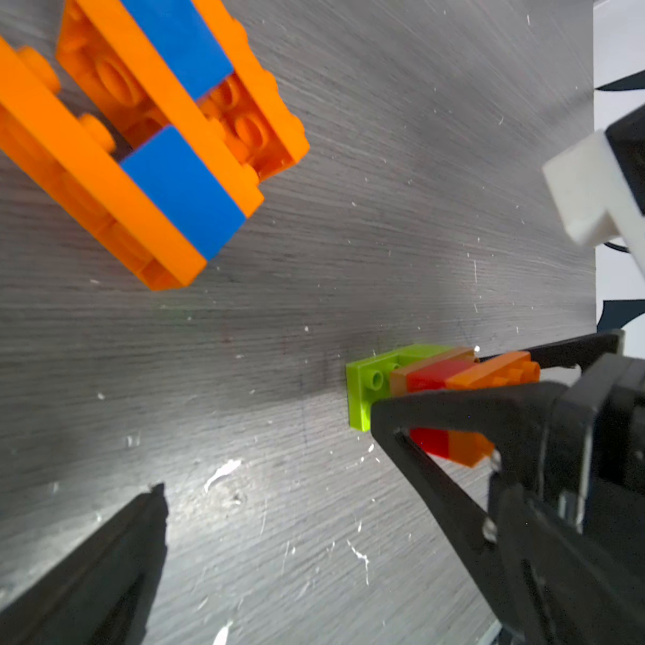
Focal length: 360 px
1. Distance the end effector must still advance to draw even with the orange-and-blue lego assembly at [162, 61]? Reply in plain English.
Close to 2.1in.
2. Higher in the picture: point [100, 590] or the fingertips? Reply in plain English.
In the picture, the fingertips appear higher than point [100, 590].
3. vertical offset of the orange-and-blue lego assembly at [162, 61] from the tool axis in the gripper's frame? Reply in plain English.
Nudge it 4.0in up.
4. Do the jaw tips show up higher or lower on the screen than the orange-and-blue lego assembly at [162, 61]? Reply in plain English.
The jaw tips are lower in the shot.
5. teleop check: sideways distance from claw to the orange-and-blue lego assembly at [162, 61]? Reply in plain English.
Approximately 1.7in left.
